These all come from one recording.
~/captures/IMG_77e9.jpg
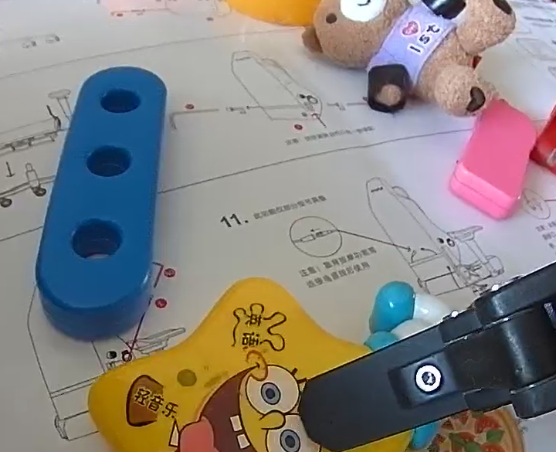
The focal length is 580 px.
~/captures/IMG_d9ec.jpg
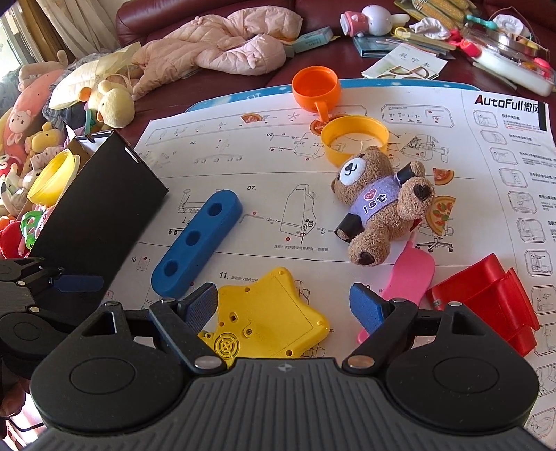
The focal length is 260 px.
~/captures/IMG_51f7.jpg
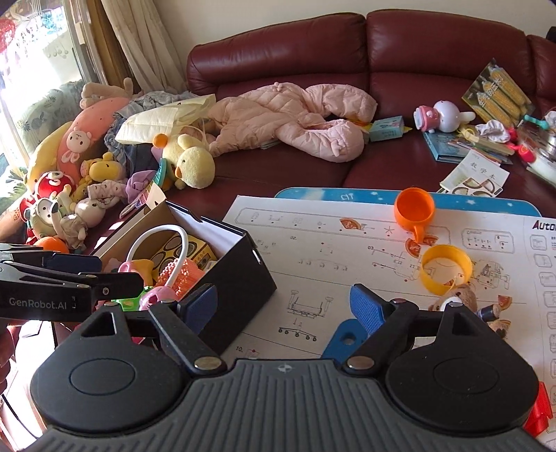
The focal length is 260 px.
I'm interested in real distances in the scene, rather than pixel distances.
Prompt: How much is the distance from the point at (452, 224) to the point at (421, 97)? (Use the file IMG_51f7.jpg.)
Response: around 23.7 in

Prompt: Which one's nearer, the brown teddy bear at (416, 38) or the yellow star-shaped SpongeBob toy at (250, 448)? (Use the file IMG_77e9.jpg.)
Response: the yellow star-shaped SpongeBob toy

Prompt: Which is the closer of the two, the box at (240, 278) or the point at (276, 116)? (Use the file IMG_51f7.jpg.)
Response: the box at (240, 278)

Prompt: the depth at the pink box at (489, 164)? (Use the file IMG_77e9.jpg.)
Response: around 10.5 in

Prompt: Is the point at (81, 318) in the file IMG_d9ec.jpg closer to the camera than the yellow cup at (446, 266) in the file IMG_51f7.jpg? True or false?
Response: true

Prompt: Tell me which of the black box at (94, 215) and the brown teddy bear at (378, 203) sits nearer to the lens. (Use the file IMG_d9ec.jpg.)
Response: the brown teddy bear

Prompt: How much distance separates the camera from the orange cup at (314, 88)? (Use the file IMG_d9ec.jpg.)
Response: around 13.5 in

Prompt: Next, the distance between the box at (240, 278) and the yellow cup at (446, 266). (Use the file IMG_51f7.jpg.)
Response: around 11.6 in

